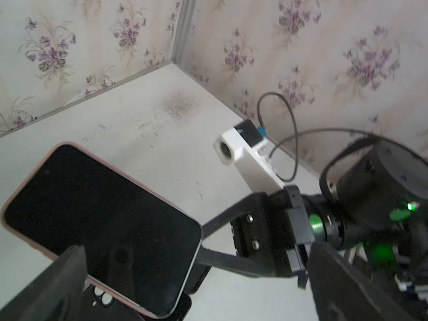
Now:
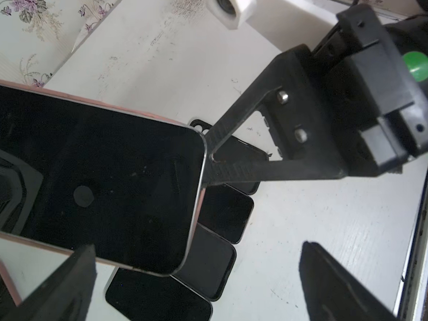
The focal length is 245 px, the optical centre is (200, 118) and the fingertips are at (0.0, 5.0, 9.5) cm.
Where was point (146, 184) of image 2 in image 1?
[161, 250]
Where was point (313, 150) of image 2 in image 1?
[260, 255]
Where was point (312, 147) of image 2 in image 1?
[260, 253]
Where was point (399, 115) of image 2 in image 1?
[304, 247]
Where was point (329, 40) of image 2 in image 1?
[278, 195]
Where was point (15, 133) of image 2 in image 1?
[86, 190]
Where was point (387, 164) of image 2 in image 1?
[296, 272]
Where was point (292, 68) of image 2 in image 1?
[257, 204]
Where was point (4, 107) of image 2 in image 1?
[86, 170]
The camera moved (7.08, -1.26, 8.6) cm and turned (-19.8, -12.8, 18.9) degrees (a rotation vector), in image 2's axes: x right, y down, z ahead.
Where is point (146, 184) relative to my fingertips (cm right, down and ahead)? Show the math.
Match in image 1: (161, 250)
Lens distortion: small
With the camera's turn undone = (161, 250) rotated by (19.8, 12.8, -18.9) degrees = (244, 152)
Shift in x = 244 - 146 = 98 px
Pixels from centre = 244 - 200 = 44 px
Depth = (focal length * move right - pixels from centre * move ahead) / shift = (245 * 7.08 - 44 * 8.6) / 98 = (1734.6 - 378.4) / 98 = 1356.2 / 98 = 13.8 cm
Right of the camera ≈ -3.0 cm
Down from the camera ≈ 3.5 cm
Offset = (right, down, depth) - fingertips = (-3.0, 3.5, 13.8) - (0.0, 5.0, 9.5) = (-3.0, -1.5, 4.3) cm
Between the fingers? no
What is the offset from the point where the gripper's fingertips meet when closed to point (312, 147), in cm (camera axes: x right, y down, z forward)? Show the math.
Match in image 1: (260, 253)
Lens distortion: small, but non-square pixels can throw off triangulation
Estimated depth ≈ 12.2 cm
Right of the camera = (x - centre x) * depth / focal length = (312 - 200) * 12.2 / 245 = 5.6 cm
Down from the camera = (y - centre y) * depth / focal length = (147 - 118) * 12.2 / 245 = 1.4 cm
Offset = (right, down, depth) - fingertips = (5.6, 1.4, 12.2) - (0.0, 5.0, 9.5) = (5.6, -3.6, 2.7) cm
Between the fingers? no
